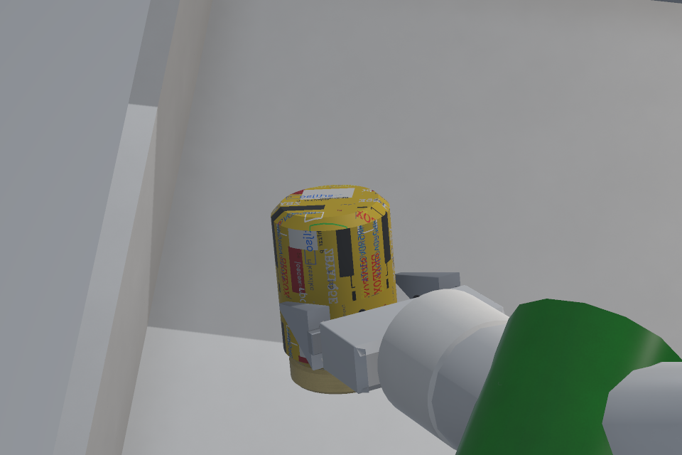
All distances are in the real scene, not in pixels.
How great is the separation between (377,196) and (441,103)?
371 millimetres

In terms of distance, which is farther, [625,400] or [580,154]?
[580,154]

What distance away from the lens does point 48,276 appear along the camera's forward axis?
2.68m

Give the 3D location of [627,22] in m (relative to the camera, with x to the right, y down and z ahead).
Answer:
(0.213, -0.152, 1.713)

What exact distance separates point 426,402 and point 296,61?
0.57 meters

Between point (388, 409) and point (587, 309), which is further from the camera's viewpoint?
point (388, 409)

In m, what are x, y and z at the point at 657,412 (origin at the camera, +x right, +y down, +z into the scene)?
(0.148, 0.086, 1.076)

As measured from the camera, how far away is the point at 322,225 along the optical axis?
1294 mm

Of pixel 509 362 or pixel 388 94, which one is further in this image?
pixel 388 94

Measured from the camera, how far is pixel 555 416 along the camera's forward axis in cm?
108.2

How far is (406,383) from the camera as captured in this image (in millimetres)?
1193

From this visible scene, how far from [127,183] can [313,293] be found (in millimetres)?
251

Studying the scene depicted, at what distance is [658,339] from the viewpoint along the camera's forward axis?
43.66 inches

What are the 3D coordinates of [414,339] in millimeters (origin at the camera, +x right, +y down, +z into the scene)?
(38, 58, 1194)

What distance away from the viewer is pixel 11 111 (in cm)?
278.9

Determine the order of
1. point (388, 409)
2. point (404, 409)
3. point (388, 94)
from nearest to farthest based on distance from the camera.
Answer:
point (404, 409) → point (388, 409) → point (388, 94)

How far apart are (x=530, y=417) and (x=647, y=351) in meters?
0.07

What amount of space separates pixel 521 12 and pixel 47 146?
3.790 ft

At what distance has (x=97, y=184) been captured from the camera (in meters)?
2.74

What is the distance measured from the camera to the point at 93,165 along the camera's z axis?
9.027 feet

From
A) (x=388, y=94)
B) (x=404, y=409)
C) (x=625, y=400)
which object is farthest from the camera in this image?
(x=388, y=94)

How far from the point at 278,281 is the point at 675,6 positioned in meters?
0.52

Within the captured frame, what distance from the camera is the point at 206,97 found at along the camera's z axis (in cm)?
169.0
